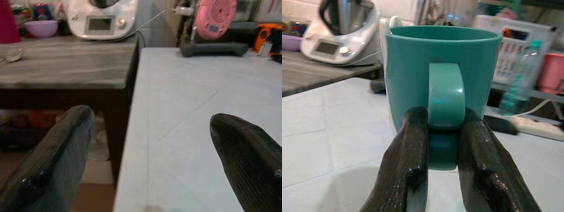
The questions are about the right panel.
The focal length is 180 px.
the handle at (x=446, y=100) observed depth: 0.07 metres
